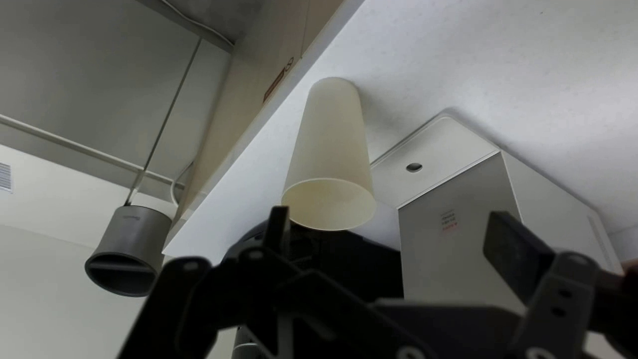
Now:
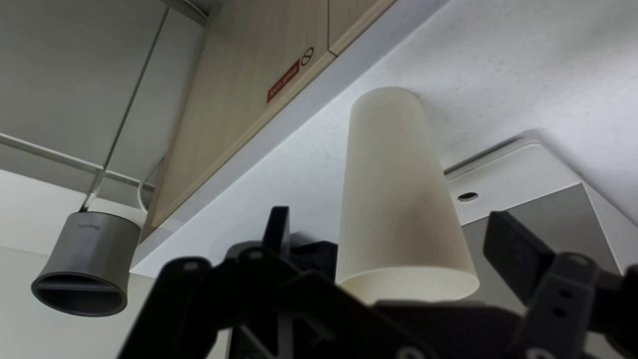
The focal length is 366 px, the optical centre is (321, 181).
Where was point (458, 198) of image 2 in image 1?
[407, 169]
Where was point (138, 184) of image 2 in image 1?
[171, 183]
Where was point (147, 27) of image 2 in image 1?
[182, 56]
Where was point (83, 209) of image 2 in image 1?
[127, 203]
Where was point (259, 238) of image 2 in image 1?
[261, 216]
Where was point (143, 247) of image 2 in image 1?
[170, 234]
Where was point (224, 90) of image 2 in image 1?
[238, 101]
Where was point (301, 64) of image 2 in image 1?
[285, 70]
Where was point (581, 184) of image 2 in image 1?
[500, 153]
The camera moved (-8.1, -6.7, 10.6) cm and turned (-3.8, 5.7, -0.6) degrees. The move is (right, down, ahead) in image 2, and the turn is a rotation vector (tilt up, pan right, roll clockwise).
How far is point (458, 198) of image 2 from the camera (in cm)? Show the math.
Same point in image 1: (407, 169)
Lens distortion: small
Corrected for the turn = (407, 169) rotated by (3.8, -5.7, 0.6) degrees = (370, 146)
Shift in x = 370 - 458 = -88 px
Pixels from centre = 370 - 321 = 49 px
Depth = (focal length * move right - pixels from centre * move ahead) / shift = (366 * (-8.1) - 49 * 10.6) / (-88) = (-2964.6 - 519.4) / (-88) = -3484 / (-88) = 39.6 cm
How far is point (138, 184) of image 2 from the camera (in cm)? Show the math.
Same point in image 1: (171, 183)
Lens distortion: small
Corrected for the turn = (171, 183) rotated by (3.8, -5.7, 0.6) degrees = (126, 156)
Shift in y = 156 - 184 = -28 px
Pixels from centre = 156 - 181 = -25 px
Depth = (focal length * move down - pixels from centre * move ahead) / shift = (366 * (-6.7) - (-25) * 10.6) / (-28) = (-2452.2 - (-265)) / (-28) = -2187.2 / (-28) = 78.1 cm
